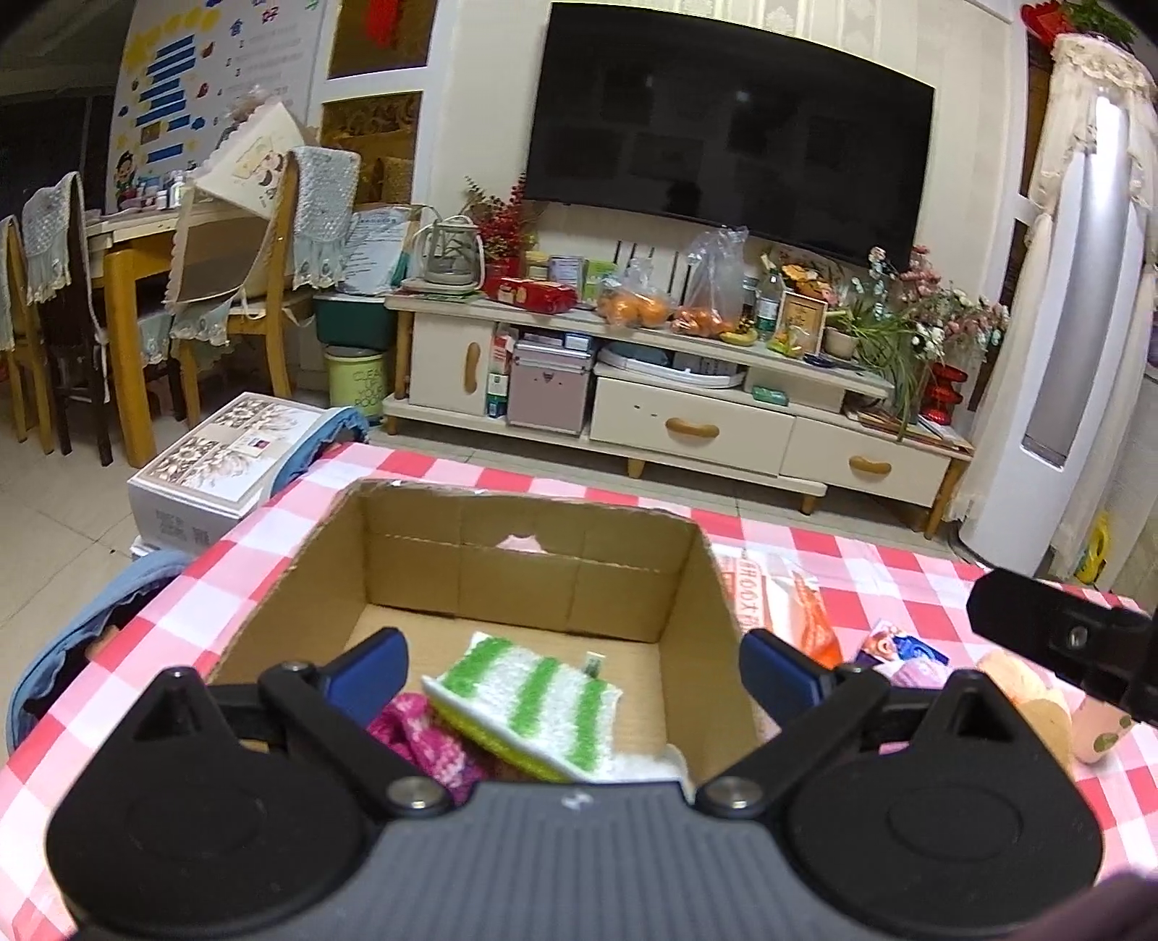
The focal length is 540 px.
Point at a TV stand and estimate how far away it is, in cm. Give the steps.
Location: (805, 449)
Edge pixels: (661, 463), (685, 336)
Apparent size = sqrt((685 - 661)^2 + (463 - 336)^2) = 129 px
True size ≈ 32.2 cm
Depth = focal length * true size / apparent size = 540 * 32.2 / 129 = 134.8 cm
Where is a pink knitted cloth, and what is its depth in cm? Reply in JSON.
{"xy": [404, 727], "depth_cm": 20.6}
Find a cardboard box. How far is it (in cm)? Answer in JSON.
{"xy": [564, 580], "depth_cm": 31.7}
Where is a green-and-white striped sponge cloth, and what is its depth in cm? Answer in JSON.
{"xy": [528, 707], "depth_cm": 21.1}
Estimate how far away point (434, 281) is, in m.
1.287
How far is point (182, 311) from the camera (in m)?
1.107
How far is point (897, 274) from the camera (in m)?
1.184
